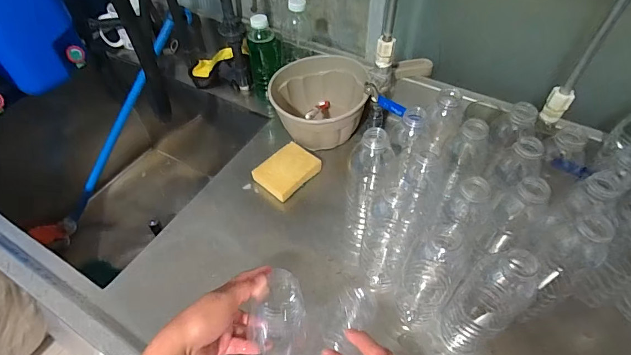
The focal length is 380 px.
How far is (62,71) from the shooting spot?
0.836 m

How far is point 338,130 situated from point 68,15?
0.646 metres

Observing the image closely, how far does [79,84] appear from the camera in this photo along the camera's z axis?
39.50 inches

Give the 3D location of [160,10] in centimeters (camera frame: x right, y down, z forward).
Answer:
(-37.9, -40.6, 91.9)

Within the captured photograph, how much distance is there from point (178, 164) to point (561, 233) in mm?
1070

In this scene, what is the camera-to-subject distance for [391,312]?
51.9 centimetres

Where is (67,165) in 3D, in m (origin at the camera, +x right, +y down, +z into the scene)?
(-0.686, -0.033, 1.040)

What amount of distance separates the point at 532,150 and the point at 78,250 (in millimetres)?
1257

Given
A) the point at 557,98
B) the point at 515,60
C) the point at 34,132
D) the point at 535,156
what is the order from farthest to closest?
the point at 34,132, the point at 515,60, the point at 557,98, the point at 535,156

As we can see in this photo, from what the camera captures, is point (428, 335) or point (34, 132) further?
point (34, 132)

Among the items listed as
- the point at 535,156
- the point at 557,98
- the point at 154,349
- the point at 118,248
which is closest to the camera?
the point at 154,349

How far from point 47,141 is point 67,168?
0.086 metres

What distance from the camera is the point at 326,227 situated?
0.612m

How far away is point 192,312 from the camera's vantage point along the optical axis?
1.186 ft

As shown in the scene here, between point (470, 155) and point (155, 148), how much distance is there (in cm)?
100.1

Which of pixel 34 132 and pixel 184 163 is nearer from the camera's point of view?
pixel 34 132

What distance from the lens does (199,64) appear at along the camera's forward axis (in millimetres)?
889

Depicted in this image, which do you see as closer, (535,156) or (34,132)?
(535,156)

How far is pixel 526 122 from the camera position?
478 millimetres

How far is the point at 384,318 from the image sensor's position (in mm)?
519

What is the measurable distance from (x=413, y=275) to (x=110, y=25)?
904 mm

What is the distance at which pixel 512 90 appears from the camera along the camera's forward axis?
0.670 metres

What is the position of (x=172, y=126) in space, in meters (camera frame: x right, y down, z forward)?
(-0.448, -0.160, 1.179)
